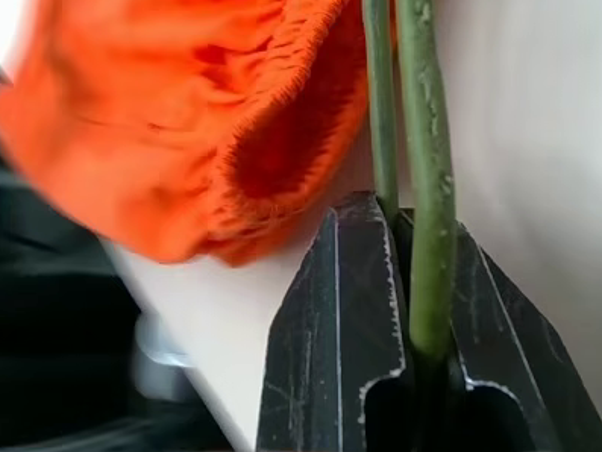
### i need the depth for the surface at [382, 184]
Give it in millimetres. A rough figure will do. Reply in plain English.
The surface at [382, 184] sits about 84 mm away.

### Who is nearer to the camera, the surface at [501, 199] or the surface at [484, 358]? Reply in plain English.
That would be the surface at [484, 358].

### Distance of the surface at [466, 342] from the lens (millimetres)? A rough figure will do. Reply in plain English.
Approximately 62 mm.

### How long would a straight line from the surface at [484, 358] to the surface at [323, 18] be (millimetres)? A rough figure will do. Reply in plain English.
It's about 71 mm.

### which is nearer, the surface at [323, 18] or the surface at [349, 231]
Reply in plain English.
Going with the surface at [349, 231].

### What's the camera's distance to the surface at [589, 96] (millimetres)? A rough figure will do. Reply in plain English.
100 mm or so.

